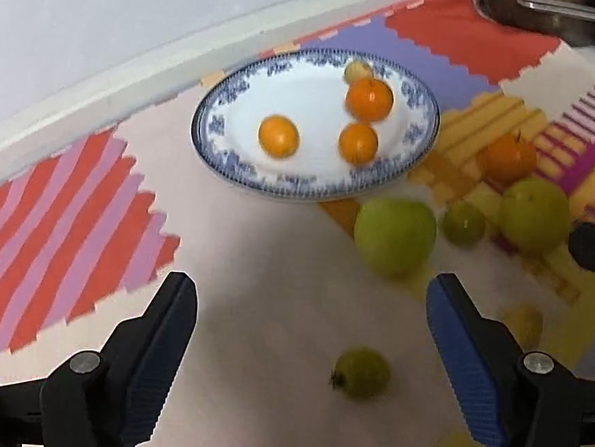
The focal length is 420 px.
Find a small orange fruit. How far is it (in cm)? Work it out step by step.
Location: (367, 97)
Edges: (345, 99), (393, 99)
Apparent size = 393 - 345 = 48 px
Actual size ≈ 4.1 cm
Distance = focal length × actual size / apparent size = 420 × 4.1 / 48 = 35.9 cm
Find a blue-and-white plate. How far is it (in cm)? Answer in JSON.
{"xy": [302, 84], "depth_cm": 42.4}
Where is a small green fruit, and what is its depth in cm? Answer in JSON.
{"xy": [363, 373], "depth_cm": 19.2}
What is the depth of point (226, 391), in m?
0.209
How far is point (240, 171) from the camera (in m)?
0.323
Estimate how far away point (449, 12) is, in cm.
53.5
